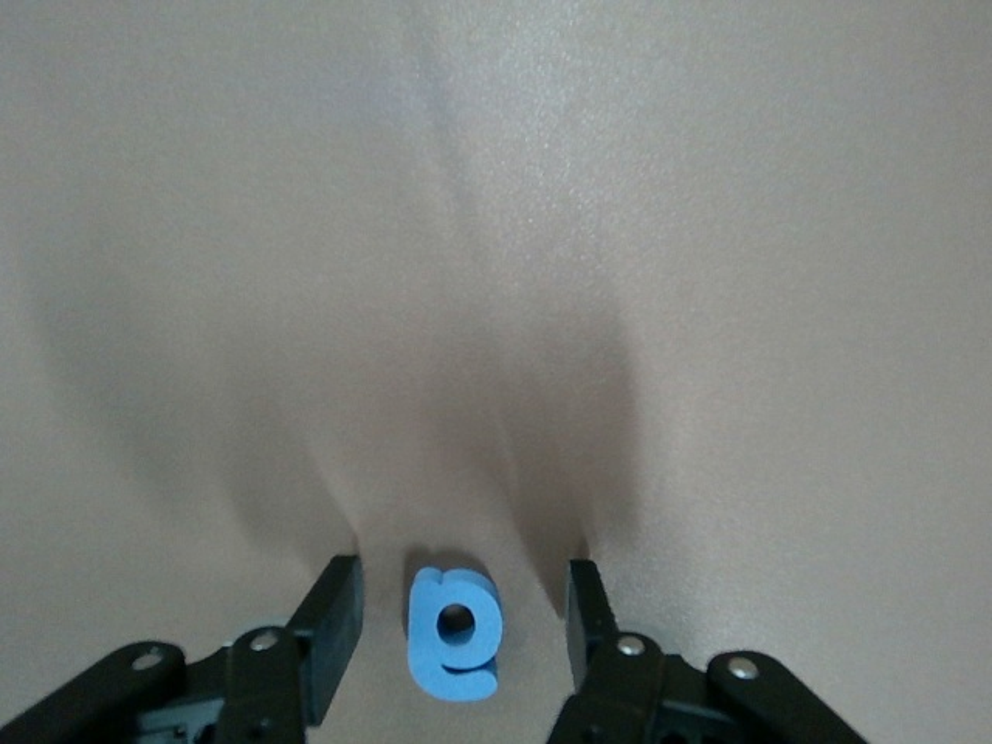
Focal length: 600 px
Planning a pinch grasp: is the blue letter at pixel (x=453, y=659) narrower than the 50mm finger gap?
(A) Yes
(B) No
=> (A) Yes
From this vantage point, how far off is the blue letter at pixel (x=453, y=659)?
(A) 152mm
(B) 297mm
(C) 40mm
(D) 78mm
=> (A) 152mm
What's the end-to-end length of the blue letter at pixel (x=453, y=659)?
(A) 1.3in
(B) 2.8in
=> (A) 1.3in
